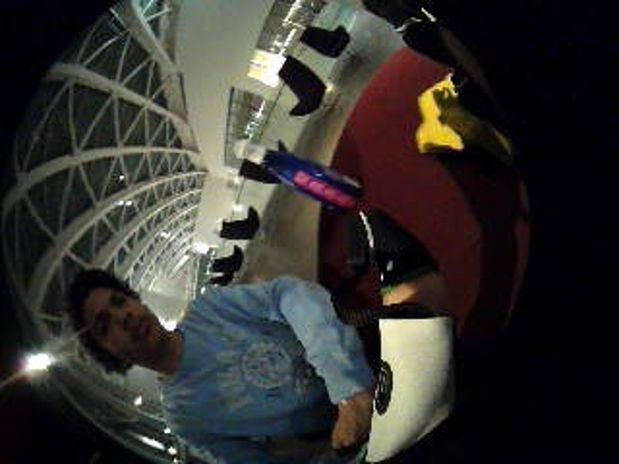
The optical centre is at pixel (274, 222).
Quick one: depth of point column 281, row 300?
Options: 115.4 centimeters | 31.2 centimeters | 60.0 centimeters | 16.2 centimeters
31.2 centimeters
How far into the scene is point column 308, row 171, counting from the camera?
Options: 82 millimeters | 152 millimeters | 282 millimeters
282 millimeters
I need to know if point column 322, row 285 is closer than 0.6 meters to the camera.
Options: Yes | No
Yes
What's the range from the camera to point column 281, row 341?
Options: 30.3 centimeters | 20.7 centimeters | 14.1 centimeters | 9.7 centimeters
30.3 centimeters
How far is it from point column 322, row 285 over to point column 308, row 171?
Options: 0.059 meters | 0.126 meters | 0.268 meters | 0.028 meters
0.268 meters
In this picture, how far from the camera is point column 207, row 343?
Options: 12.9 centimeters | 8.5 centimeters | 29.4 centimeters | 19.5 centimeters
29.4 centimeters
